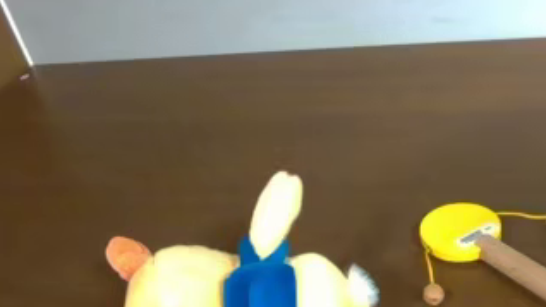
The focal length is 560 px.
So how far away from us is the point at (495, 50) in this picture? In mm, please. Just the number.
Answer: 560
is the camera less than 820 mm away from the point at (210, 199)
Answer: Yes.
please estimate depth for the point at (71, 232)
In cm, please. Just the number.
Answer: 43.5
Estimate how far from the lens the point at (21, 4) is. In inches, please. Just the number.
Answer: 29.0
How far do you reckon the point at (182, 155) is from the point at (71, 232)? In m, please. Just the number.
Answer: 0.113
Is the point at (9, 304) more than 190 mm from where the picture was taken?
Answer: Yes.
